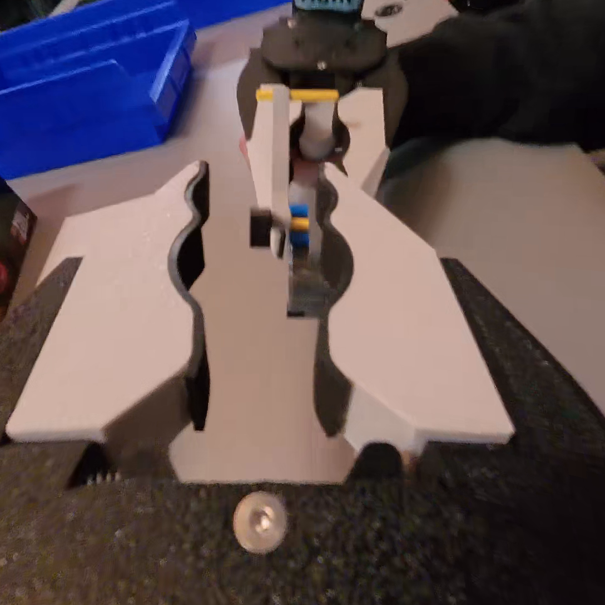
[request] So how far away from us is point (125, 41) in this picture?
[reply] 0.513 m
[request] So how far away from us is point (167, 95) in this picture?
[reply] 0.424 m
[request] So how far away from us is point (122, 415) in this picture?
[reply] 0.067 m
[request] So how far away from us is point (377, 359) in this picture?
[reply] 0.078 m
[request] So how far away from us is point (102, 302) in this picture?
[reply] 0.082 m
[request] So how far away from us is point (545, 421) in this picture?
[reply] 0.073 m
